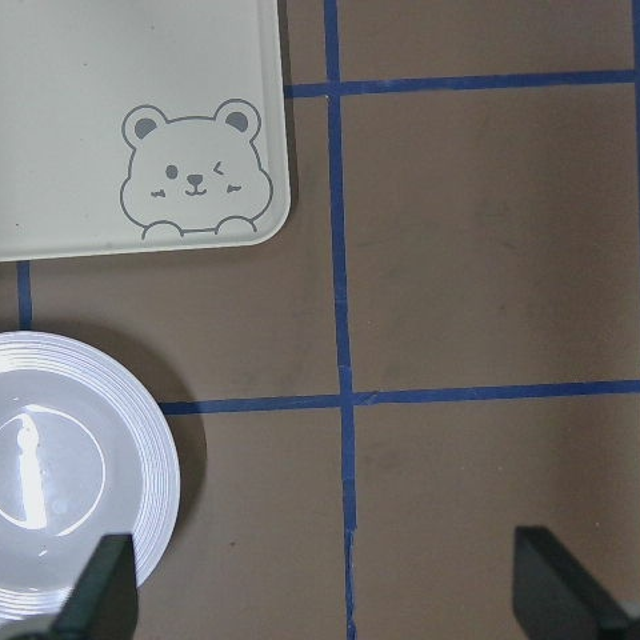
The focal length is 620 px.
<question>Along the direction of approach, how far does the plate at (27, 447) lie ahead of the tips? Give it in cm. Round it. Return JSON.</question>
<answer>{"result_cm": 31}</answer>
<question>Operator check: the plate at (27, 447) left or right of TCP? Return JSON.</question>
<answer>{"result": "left"}</answer>
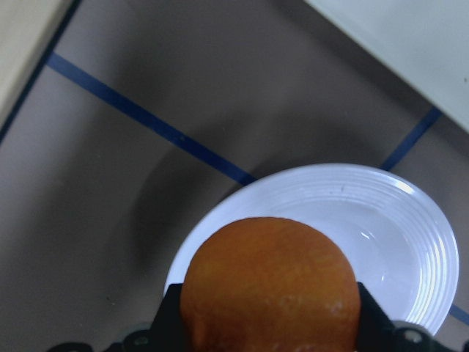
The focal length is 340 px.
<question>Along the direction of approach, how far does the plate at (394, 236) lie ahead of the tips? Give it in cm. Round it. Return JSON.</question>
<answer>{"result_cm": 9}</answer>
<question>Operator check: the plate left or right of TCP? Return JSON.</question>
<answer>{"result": "right"}</answer>
